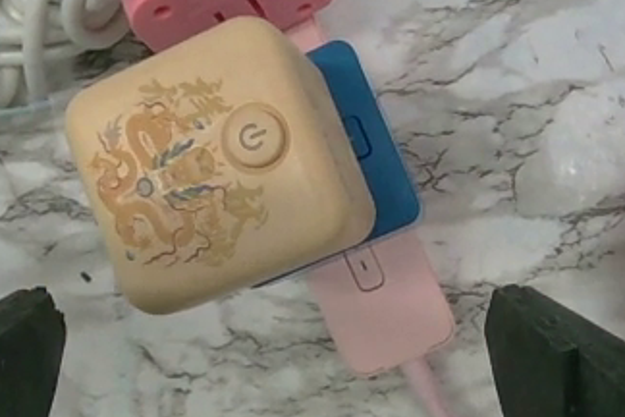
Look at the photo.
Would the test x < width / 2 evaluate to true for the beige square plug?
Yes.
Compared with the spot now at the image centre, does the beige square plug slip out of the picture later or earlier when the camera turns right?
Earlier.
